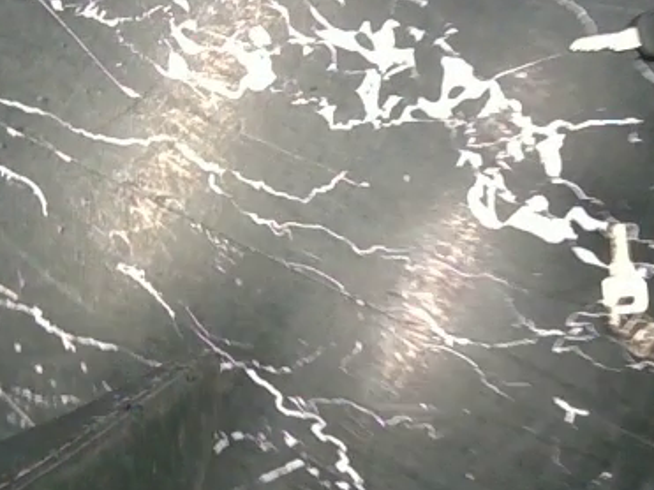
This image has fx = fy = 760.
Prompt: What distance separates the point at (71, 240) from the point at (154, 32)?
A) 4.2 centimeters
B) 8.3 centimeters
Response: B

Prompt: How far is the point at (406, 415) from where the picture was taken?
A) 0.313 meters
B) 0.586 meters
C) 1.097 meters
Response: A

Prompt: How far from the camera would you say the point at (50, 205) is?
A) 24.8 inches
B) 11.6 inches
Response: B

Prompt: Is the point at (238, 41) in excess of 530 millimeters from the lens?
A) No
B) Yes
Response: A

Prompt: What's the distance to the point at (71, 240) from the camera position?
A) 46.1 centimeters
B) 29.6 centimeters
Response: B

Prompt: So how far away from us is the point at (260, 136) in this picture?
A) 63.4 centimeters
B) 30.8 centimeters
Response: B

